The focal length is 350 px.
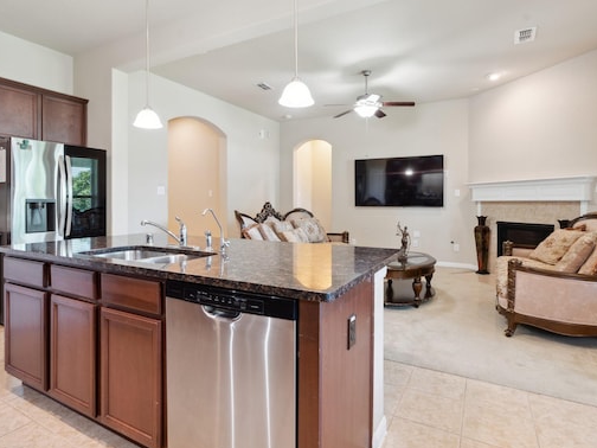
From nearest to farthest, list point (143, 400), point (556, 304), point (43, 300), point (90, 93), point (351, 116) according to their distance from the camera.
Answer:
1. point (143, 400)
2. point (43, 300)
3. point (556, 304)
4. point (90, 93)
5. point (351, 116)

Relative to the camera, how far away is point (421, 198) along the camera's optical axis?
21.3 ft

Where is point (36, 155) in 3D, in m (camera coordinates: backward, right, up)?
(-3.30, -2.53, 0.66)

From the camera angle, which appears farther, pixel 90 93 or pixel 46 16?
pixel 90 93

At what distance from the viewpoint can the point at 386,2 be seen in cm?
303

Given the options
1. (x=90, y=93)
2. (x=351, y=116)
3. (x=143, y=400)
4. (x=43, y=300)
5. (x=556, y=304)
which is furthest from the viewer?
(x=351, y=116)

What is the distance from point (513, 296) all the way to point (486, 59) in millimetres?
3004

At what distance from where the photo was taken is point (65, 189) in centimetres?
352

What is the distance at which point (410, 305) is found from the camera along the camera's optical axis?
3.99m

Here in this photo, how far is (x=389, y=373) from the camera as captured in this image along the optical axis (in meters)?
2.52

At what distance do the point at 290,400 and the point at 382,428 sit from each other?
2.90 feet

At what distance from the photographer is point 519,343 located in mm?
3005

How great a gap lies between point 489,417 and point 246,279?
5.50 ft

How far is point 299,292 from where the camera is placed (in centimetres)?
116

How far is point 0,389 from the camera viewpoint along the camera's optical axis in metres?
2.23

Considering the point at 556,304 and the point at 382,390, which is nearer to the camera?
the point at 382,390

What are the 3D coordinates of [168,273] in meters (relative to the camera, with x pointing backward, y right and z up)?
(-1.45, -0.54, -0.20)

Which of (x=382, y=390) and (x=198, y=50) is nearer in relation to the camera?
(x=382, y=390)

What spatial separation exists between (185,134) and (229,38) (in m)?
4.30

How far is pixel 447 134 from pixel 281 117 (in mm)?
3178

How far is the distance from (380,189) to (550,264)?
11.1 feet

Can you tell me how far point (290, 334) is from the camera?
1.20 metres

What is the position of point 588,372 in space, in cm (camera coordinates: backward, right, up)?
(-250, 199, -102)
